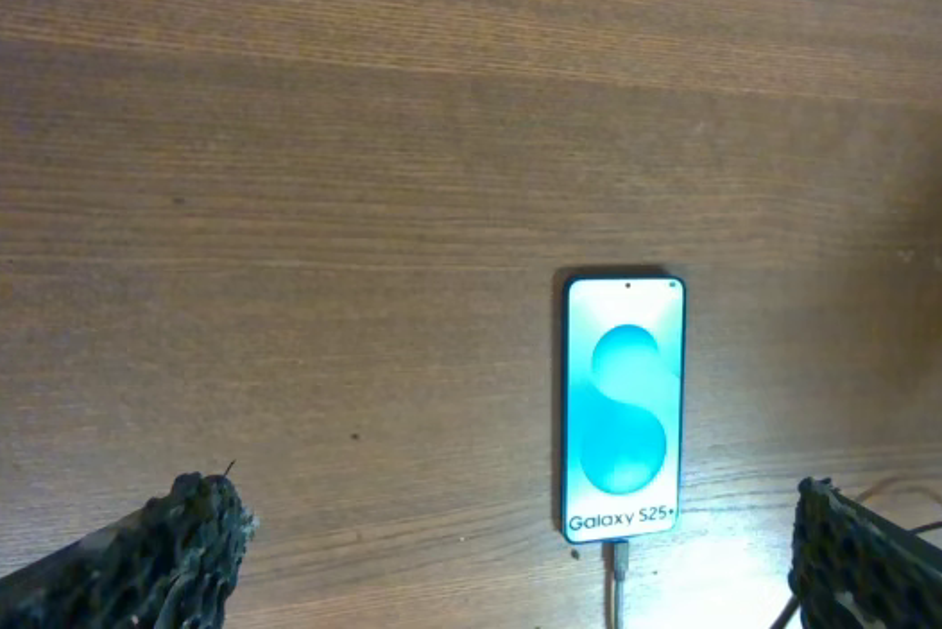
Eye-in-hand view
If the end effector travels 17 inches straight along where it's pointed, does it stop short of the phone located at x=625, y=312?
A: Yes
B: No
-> B
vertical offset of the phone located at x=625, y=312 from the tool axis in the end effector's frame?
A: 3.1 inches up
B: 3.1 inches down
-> B
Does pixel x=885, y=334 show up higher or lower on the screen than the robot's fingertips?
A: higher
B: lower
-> A
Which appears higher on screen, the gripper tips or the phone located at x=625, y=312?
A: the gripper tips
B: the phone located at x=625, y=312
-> B
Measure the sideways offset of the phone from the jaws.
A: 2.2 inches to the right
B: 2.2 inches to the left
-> A
